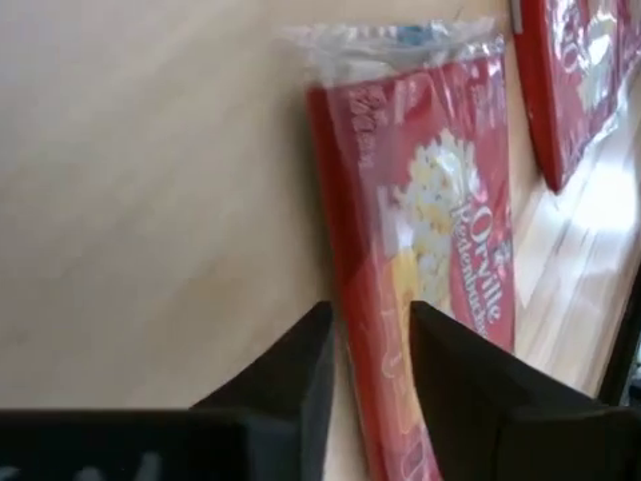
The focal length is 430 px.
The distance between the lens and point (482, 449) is 0.065 meters.
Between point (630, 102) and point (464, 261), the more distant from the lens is point (630, 102).
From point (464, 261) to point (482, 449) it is 0.094 meters.
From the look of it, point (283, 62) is 0.106 meters from the camera.
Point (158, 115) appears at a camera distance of 0.087 meters.
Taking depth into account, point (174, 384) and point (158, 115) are 0.058 meters apart.
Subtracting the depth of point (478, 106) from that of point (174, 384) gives -0.053 meters.
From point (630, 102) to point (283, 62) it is 0.384 meters.
